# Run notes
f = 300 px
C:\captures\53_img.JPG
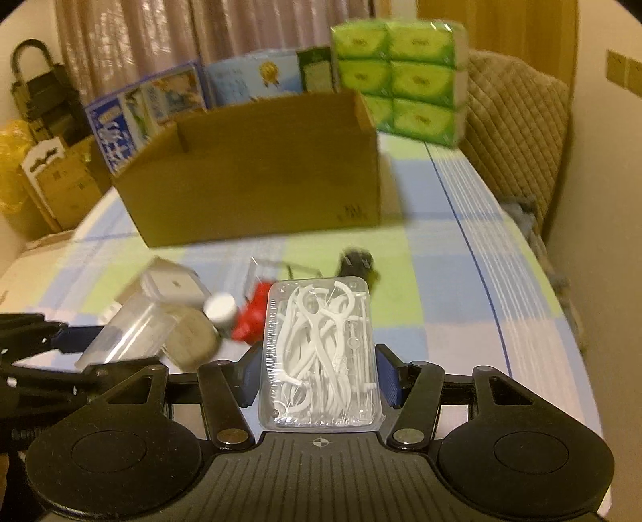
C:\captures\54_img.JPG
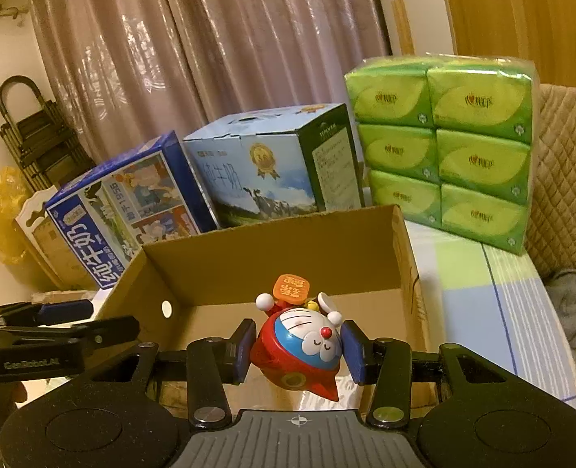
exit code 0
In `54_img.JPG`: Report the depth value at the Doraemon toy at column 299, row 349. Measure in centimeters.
Around 12.5cm.
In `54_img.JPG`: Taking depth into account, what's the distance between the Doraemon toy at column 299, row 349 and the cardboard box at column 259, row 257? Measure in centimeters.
24.5cm
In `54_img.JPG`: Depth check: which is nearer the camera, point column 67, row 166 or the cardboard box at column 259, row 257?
Should be the cardboard box at column 259, row 257.
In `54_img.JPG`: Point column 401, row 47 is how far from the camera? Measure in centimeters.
74.1cm from the camera.
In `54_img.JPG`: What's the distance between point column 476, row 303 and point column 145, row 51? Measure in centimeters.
About 164.0cm, straight-line.
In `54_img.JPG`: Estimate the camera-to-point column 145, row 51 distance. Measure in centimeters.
About 120.6cm from the camera.
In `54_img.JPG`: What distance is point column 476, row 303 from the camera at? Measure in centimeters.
Its depth is about 31.3cm.
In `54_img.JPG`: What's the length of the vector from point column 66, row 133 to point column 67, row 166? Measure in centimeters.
It's about 23.3cm.
